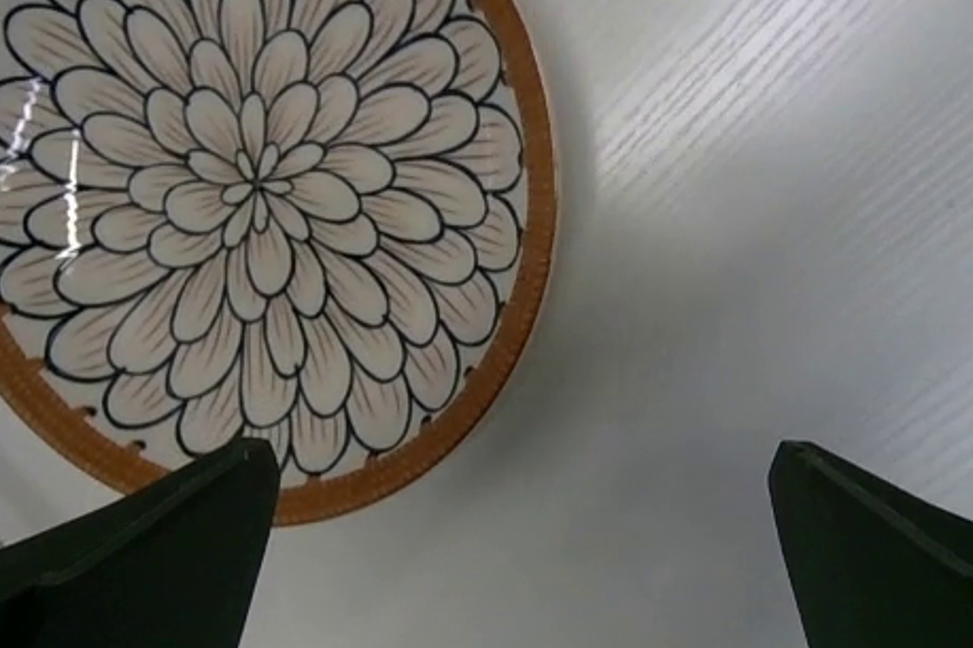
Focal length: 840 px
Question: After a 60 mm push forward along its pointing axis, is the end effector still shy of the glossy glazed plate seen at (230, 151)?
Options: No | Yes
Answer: Yes

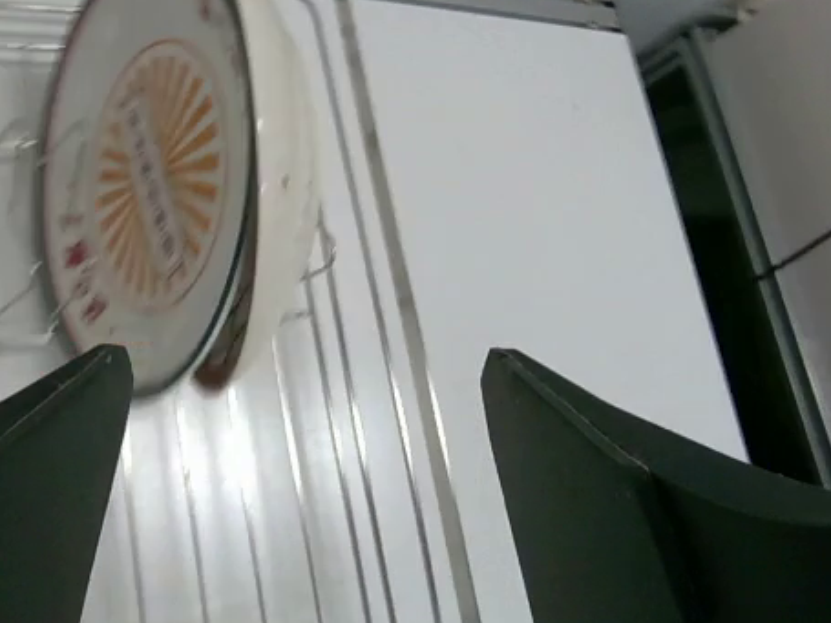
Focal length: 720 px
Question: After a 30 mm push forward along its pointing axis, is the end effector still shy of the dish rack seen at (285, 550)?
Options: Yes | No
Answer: Yes

